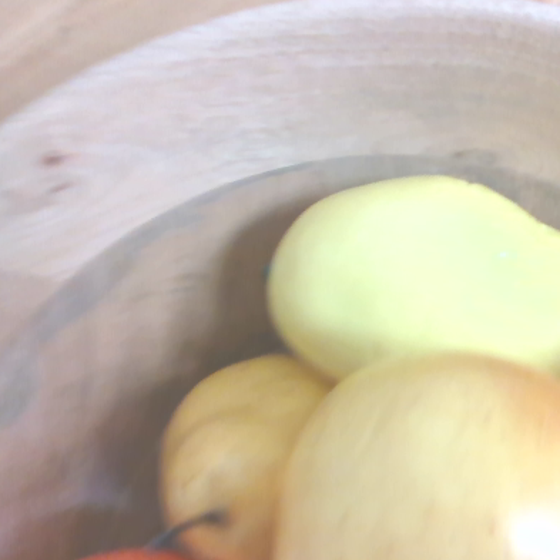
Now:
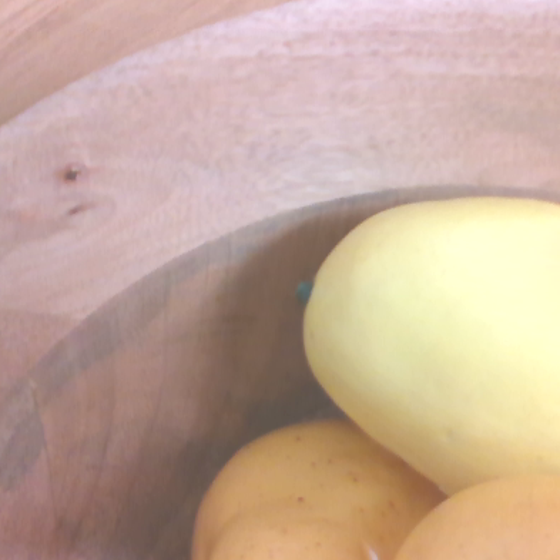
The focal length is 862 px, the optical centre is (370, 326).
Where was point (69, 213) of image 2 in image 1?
[52, 190]
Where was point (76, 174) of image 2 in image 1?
[56, 159]
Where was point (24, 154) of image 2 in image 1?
[15, 145]
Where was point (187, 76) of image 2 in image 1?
[139, 77]
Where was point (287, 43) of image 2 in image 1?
[213, 48]
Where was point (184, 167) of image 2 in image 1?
[140, 150]
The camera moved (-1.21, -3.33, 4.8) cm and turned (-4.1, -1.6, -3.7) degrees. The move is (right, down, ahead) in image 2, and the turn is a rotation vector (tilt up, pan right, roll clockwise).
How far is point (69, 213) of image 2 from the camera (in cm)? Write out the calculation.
Match in image 1: (52, 190)
Lens distortion: small
Corrected for the turn = (52, 190) rotated by (4.1, 1.6, 3.7) degrees = (86, 108)
Shift in y = 108 - 213 = -105 px
Pixels from centre = 108 - 326 = -218 px
Depth = (focal length × move down - pixels from centre × move ahead) / shift = (862 × (-3.33) - (-218) × 4.8) / (-105) = (-2870.46 - (-1046.4)) / (-105) = -1824.06 / (-105) = 17.4 cm
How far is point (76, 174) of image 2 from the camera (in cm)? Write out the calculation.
Match in image 1: (56, 159)
Lens distortion: small
Corrected for the turn = (56, 159) rotated by (4.1, 1.6, 3.7) degrees = (91, 77)
Shift in y = 77 - 174 = -97 px
Pixels from centre = 77 - 326 = -249 px
Depth = (focal length × move down - pixels from centre × move ahead) / shift = (862 × (-3.33) - (-249) × 4.8) / (-97) = (-2870.46 - (-1195.2)) / (-97) = -1675.26 / (-97) = 17.3 cm
